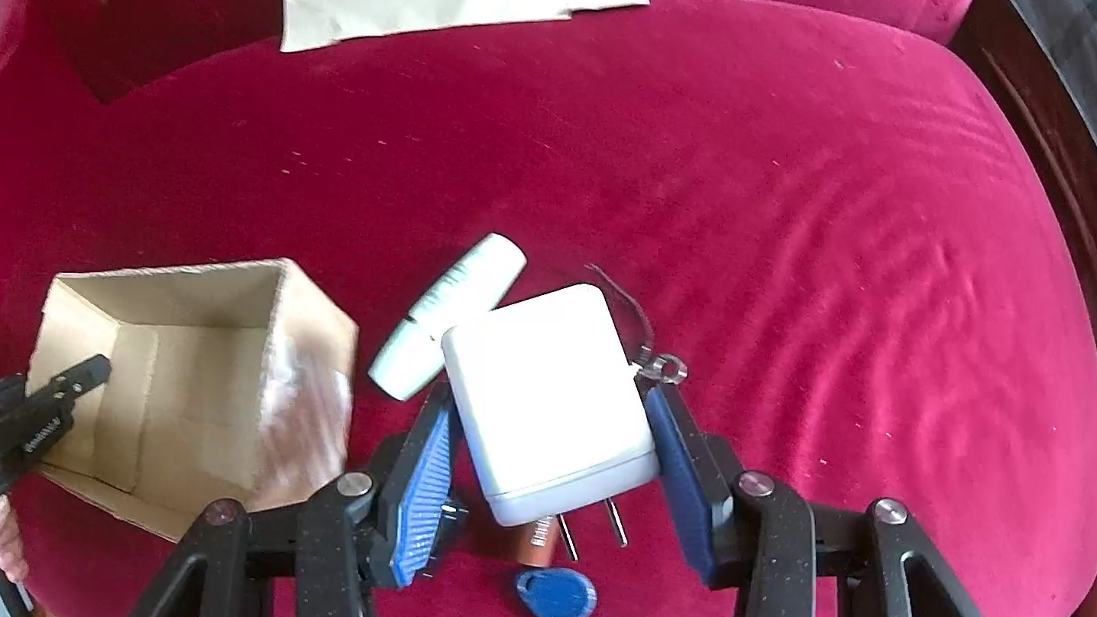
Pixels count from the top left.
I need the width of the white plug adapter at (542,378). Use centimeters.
4.0 centimeters

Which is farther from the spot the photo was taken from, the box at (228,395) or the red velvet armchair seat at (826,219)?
the red velvet armchair seat

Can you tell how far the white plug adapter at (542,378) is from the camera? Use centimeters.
10.3 centimeters

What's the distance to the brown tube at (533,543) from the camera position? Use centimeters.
16.8 centimeters

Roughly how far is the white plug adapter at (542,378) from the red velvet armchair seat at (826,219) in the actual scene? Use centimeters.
21.8 centimeters

